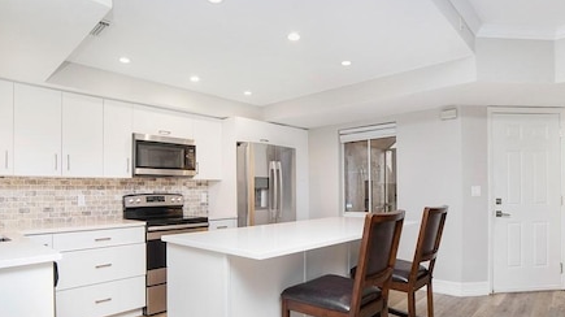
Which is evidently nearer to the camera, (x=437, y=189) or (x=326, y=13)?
(x=326, y=13)

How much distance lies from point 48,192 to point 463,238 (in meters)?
4.15

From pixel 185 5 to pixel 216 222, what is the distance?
2411 mm

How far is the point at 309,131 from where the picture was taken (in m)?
5.21

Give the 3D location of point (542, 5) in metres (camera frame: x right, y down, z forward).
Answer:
(1.94, -1.13, 2.61)

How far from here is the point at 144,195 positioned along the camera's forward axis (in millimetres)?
3808

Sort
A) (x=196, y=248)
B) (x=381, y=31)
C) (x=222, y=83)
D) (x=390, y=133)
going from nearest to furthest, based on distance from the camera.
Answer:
(x=196, y=248), (x=381, y=31), (x=222, y=83), (x=390, y=133)

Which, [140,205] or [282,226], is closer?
[282,226]

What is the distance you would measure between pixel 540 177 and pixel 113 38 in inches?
173

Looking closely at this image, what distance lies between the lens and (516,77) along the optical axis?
297 cm

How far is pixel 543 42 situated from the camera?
9.82 feet

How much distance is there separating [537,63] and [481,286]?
7.57 ft

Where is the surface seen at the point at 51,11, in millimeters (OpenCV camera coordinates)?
(-1131, -718, 1852)

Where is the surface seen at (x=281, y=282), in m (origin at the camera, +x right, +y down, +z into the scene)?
(0.00, 0.73, 2.03)

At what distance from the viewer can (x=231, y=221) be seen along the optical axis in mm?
4114

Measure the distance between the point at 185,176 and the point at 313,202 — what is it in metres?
1.96

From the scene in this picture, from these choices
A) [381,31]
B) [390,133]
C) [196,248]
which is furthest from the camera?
[390,133]

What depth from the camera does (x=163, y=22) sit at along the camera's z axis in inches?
94.6

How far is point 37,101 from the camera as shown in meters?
3.09

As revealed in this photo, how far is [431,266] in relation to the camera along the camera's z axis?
8.05ft

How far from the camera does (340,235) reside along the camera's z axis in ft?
6.50

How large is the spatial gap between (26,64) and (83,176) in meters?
1.05

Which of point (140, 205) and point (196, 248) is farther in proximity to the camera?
point (140, 205)
